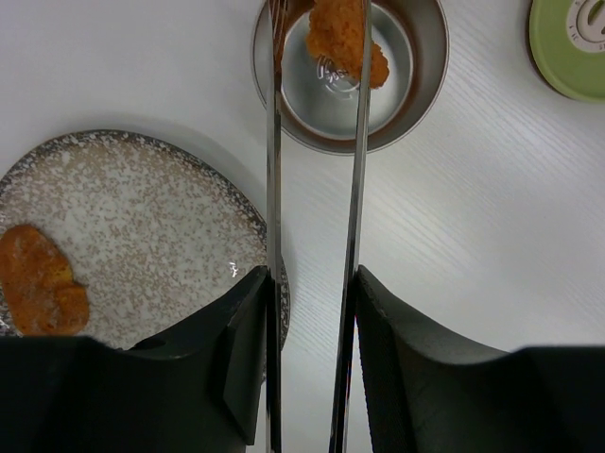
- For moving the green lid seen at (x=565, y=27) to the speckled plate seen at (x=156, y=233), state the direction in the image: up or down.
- Down.
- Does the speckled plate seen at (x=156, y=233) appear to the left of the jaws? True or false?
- True.
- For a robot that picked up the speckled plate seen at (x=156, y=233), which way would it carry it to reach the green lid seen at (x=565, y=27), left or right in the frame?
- Right.
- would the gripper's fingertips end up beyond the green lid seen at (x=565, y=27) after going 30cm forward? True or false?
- True.
